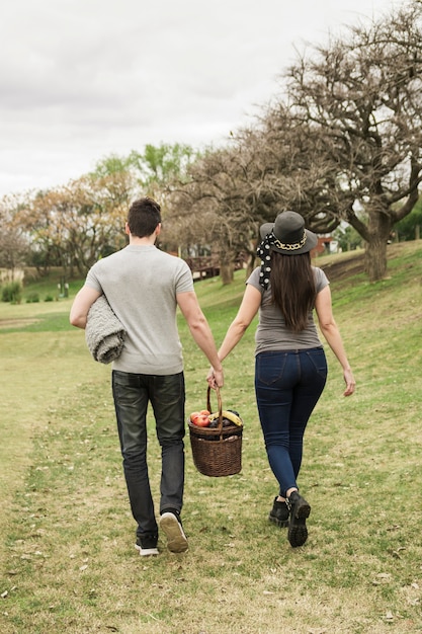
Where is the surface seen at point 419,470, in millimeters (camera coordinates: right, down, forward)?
(1780, 1309, 6145)

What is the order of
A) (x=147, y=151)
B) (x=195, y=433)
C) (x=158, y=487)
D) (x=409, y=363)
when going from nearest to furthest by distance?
1. (x=195, y=433)
2. (x=158, y=487)
3. (x=409, y=363)
4. (x=147, y=151)

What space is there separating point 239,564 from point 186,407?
6.50 meters

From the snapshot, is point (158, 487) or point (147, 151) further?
point (147, 151)

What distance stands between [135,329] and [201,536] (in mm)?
1575

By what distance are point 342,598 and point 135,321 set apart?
196cm

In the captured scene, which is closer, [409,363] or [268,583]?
[268,583]

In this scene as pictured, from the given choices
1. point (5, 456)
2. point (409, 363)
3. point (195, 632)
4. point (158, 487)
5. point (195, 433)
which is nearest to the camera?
point (195, 632)

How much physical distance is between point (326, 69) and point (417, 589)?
18.5m

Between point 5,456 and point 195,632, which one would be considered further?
point 5,456

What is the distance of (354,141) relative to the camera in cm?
2244

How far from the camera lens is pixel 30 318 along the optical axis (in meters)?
36.6

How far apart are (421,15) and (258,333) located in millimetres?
15819

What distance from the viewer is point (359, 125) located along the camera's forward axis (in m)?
21.9

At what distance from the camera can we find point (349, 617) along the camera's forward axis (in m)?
3.62

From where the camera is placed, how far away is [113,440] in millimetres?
8562

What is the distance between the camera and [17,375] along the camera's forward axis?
606 inches

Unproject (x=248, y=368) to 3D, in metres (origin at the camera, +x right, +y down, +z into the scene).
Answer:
(0.76, 1.03, 14.55)

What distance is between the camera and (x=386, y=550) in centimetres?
448

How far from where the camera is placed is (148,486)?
456 cm

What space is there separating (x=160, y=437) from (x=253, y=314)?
990 millimetres

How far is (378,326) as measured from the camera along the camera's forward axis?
54.5 feet

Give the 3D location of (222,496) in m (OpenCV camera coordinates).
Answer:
(0.09, 1.49, 5.96)
